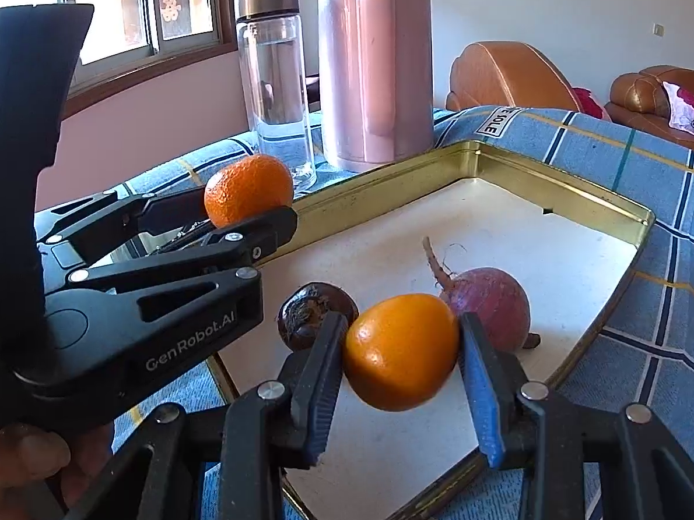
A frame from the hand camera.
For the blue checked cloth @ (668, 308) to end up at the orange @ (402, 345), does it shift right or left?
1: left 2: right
1
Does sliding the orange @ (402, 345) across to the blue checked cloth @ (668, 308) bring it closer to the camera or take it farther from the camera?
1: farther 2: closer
1
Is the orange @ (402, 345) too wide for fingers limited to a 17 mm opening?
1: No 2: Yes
2
